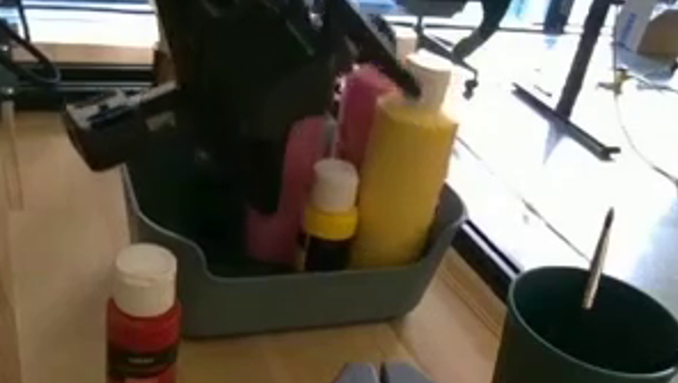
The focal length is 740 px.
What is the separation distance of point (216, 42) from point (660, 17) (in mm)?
4170

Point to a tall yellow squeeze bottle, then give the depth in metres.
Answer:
(408,170), 0.433 metres

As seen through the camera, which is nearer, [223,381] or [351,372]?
[351,372]

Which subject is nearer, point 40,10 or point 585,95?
point 40,10

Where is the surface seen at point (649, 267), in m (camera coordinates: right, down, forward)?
(0.982, 0.243, 2.355)

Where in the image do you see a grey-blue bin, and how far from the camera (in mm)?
(310, 290), 433 mm

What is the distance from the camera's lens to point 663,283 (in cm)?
228.0

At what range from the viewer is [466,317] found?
1.649ft

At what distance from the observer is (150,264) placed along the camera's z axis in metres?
0.32

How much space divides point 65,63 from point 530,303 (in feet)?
1.83

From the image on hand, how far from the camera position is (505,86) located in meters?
3.61

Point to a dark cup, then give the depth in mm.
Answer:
(578,365), 305 mm

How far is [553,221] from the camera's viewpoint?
2.54 m

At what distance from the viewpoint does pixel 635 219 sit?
2.64m

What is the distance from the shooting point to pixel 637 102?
12.584 ft

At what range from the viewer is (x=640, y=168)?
307.6cm

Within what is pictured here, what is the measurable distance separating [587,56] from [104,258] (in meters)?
3.13

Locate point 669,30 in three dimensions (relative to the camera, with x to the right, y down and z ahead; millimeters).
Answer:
(1784, -855, 4130)

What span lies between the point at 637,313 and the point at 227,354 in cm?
22.4
